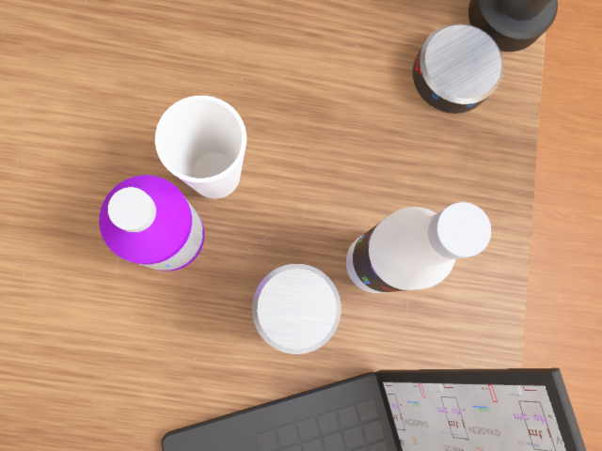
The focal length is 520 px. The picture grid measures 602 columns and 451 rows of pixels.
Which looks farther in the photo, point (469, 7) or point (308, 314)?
point (469, 7)

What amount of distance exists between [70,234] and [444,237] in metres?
0.367

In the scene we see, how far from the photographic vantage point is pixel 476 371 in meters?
0.379

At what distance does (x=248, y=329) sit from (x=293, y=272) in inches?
5.33

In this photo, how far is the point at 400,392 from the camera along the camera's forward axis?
45.6 centimetres

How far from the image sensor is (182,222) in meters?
0.400

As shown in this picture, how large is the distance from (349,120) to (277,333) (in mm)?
251

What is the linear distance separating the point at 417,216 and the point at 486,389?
0.451 feet

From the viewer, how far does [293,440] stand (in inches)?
18.46

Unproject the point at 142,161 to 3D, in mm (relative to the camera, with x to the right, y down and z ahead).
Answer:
(-156, -63, 511)

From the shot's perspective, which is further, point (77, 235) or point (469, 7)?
point (469, 7)

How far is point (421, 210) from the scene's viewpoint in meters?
0.362

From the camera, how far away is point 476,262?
518 millimetres

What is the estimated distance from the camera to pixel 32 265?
0.489m

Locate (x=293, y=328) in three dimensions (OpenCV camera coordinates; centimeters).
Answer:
(-0.5, 7.5, 37.7)

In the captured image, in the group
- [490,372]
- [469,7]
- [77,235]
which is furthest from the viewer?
[469,7]

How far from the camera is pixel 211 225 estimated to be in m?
0.506

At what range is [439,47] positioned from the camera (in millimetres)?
512

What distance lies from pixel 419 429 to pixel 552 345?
44.55 inches

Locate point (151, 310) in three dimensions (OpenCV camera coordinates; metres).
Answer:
(-0.141, 0.080, 0.490)

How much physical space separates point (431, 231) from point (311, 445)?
271 millimetres

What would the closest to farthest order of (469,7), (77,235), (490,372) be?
(490,372) < (77,235) < (469,7)
